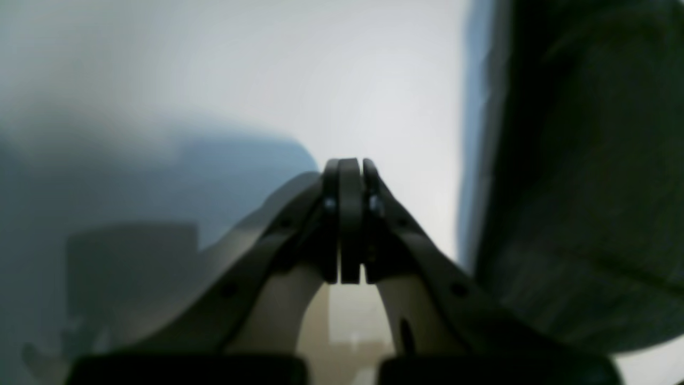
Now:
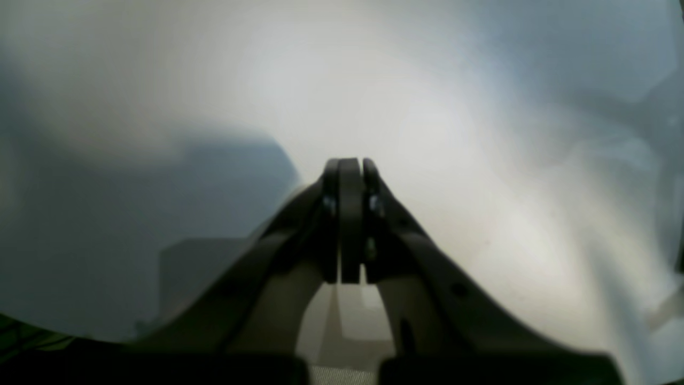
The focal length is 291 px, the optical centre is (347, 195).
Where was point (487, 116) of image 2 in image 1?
hidden
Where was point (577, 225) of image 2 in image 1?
hidden
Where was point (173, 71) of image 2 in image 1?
out of view
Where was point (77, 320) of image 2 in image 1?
out of view
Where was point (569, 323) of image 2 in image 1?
out of view
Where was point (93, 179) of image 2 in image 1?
out of view
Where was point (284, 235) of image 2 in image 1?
on the gripper
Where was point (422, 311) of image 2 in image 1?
on the gripper
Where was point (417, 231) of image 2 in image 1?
on the gripper
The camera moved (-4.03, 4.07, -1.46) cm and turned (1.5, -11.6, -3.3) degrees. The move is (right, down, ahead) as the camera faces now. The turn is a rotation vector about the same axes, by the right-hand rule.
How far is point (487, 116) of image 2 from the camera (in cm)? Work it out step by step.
In image 1: hidden, so can't triangulate
Depth by eye ~ 13.6 cm
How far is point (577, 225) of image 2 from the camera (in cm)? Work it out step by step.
In image 1: hidden, so can't triangulate
Depth by eye ~ 13.8 cm
